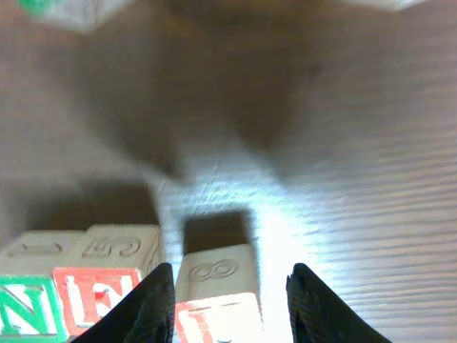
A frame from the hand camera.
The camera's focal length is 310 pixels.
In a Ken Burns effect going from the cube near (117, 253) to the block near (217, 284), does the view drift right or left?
right

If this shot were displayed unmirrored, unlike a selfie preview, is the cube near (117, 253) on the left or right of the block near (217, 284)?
left

